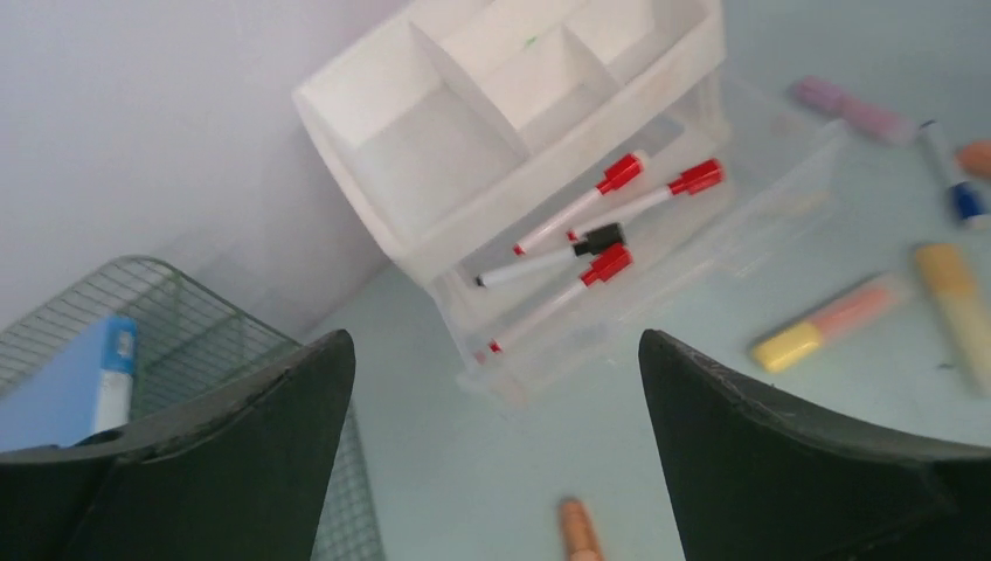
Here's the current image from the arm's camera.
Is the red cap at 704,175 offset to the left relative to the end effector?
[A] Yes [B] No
B
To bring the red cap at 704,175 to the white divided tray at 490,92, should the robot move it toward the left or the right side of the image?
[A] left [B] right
A
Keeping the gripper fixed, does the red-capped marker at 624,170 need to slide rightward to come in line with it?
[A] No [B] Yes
A
